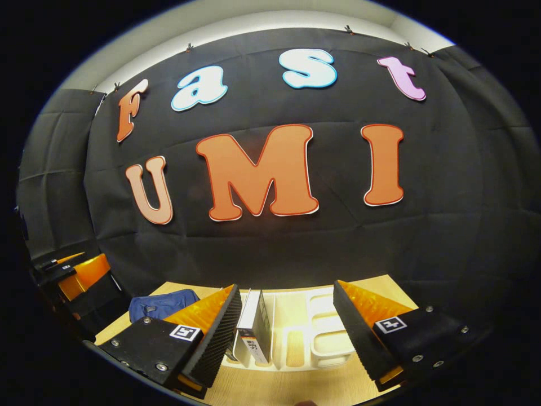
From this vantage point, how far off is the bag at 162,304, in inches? 18.1 inches
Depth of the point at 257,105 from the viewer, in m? 0.502 meters
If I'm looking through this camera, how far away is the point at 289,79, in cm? 47.1 centimeters
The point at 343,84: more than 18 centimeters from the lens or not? Yes
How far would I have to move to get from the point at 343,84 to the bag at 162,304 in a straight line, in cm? 107.7 centimeters
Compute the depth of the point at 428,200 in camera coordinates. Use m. 0.508 meters
